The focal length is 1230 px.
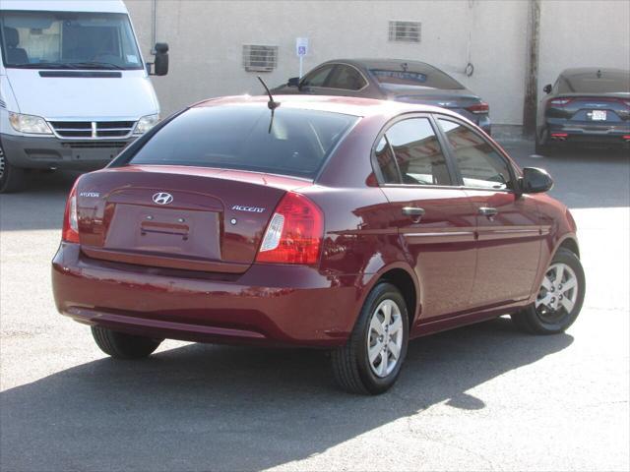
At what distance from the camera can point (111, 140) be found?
571 inches

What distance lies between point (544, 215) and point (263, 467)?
137 inches

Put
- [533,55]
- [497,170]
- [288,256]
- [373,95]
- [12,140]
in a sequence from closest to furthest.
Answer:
[288,256] → [497,170] → [12,140] → [373,95] → [533,55]

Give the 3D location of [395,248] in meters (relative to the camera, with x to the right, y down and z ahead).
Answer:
(0.43, 0.07, 6.56)

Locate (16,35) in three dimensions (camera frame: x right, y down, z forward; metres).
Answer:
(-3.64, -2.44, 15.02)

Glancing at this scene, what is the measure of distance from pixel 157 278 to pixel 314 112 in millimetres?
1496

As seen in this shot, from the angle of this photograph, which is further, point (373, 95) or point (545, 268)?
point (373, 95)

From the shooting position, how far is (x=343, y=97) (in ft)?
25.1

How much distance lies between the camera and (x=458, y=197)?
285 inches

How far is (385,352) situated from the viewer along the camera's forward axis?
663 centimetres

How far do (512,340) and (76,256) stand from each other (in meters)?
3.21

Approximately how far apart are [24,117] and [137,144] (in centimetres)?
768

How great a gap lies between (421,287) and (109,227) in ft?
5.76

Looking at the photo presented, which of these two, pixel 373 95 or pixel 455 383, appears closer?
pixel 455 383

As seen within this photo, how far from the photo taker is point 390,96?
59.3ft

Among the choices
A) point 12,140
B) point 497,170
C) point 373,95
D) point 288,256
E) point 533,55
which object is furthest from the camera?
point 533,55

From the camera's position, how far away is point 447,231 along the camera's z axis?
23.1 ft

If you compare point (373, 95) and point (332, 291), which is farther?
point (373, 95)

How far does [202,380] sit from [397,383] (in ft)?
3.60

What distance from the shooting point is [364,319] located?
6359 millimetres

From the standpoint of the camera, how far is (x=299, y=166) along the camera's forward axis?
6438 millimetres

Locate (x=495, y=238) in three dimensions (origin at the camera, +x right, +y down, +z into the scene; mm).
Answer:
(1105, 15, 7543)

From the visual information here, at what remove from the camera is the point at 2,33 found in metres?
15.0
